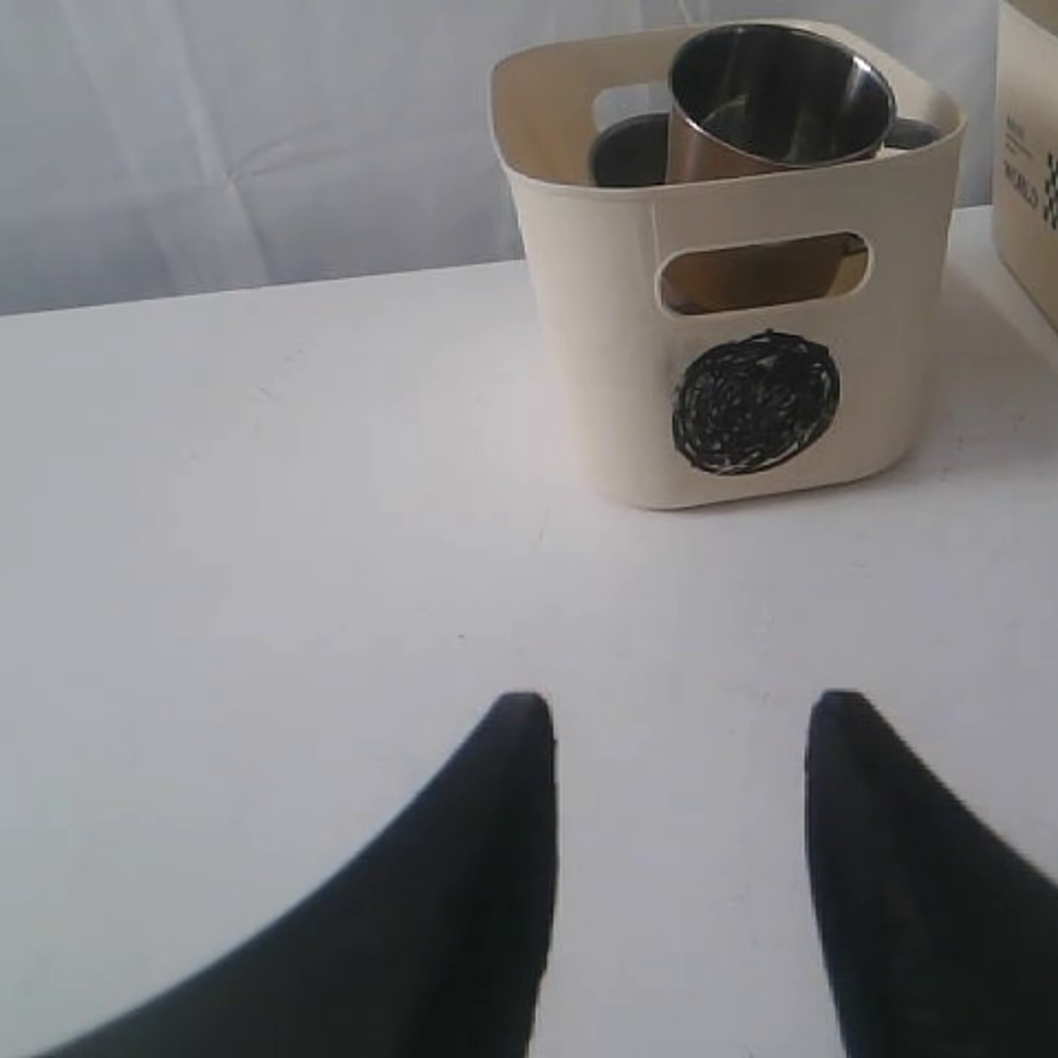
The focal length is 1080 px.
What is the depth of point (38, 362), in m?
0.627
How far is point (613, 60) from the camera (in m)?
0.570
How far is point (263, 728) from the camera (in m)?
0.364
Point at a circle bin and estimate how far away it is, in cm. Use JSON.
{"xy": [724, 287], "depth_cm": 40.2}
